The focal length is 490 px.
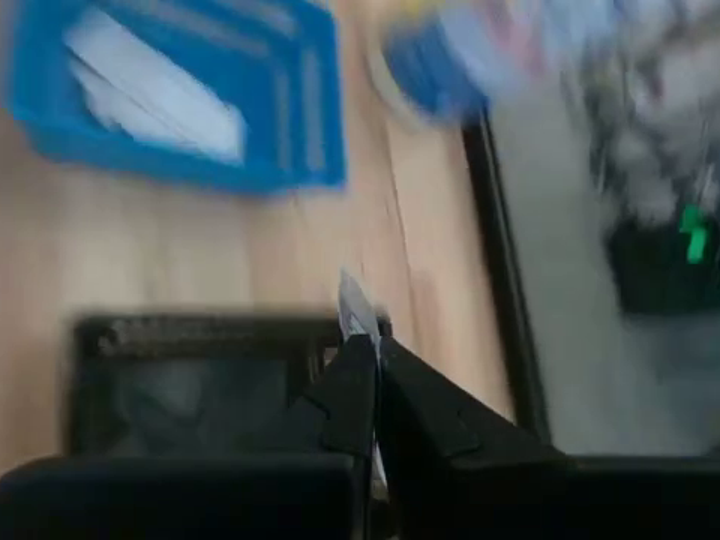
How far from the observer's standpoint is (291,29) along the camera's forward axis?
28.1 cm

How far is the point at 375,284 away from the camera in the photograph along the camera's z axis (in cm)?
34.0

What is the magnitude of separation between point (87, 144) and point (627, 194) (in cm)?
288.1

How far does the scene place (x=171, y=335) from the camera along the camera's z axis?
0.639 ft

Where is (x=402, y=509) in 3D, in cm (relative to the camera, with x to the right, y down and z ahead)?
(0.7, 3.9, 7.9)

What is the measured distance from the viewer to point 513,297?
409 millimetres

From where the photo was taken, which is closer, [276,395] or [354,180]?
[276,395]

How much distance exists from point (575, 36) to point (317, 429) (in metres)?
0.313

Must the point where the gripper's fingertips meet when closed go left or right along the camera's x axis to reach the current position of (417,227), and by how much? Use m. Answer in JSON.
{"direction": "right", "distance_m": 0.042}

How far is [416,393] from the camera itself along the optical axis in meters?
0.077

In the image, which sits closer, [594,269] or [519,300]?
[519,300]

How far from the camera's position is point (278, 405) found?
0.232m

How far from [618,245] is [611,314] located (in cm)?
43.0

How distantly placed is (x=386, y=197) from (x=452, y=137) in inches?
4.14

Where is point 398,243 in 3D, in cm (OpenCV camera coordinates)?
(2.8, -2.0, 36.7)

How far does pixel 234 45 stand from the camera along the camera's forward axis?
0.929 ft

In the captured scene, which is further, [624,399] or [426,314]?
[624,399]

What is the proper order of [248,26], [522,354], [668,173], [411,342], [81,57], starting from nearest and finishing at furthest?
[81,57] < [248,26] < [411,342] < [522,354] < [668,173]

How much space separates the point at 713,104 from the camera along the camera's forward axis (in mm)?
2449

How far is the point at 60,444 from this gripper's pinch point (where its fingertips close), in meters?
0.161

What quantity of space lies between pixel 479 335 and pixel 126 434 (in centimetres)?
28.0

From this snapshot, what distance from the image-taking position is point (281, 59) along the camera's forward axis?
0.296m

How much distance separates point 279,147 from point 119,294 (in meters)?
0.129

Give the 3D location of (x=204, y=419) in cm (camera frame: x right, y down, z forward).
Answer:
(-7.0, 6.7, 21.3)

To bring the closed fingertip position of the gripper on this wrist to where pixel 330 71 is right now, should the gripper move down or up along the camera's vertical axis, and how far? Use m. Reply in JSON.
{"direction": "up", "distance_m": 0.130}

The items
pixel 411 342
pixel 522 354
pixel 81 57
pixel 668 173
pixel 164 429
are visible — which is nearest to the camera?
pixel 164 429

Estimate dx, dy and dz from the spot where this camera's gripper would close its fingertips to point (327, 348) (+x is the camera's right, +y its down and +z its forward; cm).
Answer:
(-1.9, 2.1, 13.3)
